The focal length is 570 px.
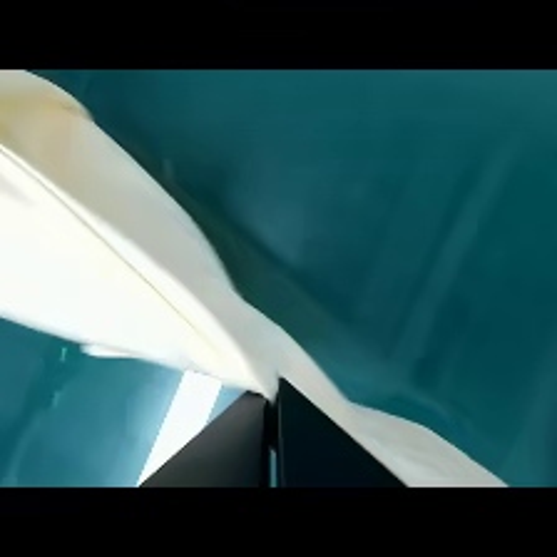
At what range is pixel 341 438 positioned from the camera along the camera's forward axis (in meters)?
0.126

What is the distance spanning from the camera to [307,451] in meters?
0.120

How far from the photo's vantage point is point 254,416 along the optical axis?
0.137 m

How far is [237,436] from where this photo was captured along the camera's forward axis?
4.95 inches

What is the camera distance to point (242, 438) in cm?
12.4

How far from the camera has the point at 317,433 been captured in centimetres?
12.8

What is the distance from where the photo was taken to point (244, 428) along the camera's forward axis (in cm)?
12.9

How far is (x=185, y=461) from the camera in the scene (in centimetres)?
11.3

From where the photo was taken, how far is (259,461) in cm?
11.5

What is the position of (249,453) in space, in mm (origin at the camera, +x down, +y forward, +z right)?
(30, 117, 2)
